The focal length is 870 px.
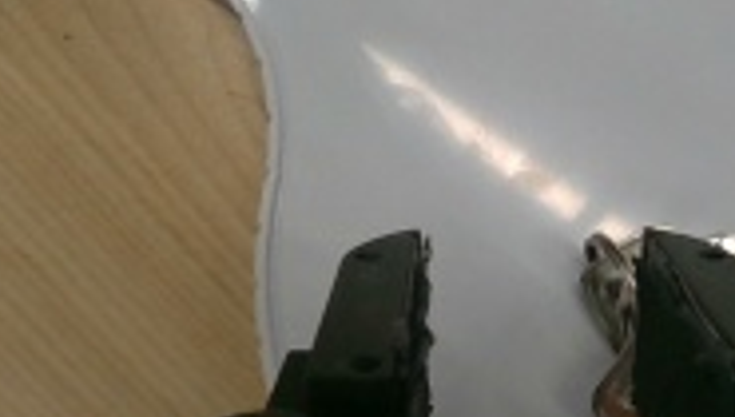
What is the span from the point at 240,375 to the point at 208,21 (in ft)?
0.239

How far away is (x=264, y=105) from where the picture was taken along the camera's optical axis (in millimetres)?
178

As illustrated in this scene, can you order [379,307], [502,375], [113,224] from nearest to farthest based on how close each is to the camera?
[379,307]
[502,375]
[113,224]

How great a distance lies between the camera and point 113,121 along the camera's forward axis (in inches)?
7.25

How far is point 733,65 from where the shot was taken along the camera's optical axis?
15.2 centimetres

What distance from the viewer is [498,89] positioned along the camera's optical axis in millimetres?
159

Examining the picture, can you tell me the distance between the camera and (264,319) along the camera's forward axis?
15.5 cm

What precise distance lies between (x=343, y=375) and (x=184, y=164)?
0.112 meters

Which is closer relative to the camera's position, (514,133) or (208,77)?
(514,133)

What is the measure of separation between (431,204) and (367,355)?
0.081 m

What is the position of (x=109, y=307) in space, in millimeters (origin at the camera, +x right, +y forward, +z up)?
(-50, 176, -20)

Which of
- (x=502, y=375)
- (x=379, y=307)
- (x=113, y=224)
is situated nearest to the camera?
(x=379, y=307)

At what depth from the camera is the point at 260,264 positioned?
0.157m

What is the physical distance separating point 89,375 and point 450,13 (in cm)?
9.9

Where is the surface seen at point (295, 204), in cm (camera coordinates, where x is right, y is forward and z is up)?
(-1.3, 16.1, 0.1)

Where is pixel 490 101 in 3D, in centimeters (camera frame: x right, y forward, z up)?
(2.3, 15.9, 2.0)

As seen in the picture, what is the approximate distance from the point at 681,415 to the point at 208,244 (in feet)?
0.364

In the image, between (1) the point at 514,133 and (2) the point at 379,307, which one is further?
(1) the point at 514,133

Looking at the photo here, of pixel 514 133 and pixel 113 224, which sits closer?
pixel 514 133

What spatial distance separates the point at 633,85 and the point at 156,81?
0.096 m

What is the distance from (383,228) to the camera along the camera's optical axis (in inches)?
6.21

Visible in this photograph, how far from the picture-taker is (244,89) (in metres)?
0.180

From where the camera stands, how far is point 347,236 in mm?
158
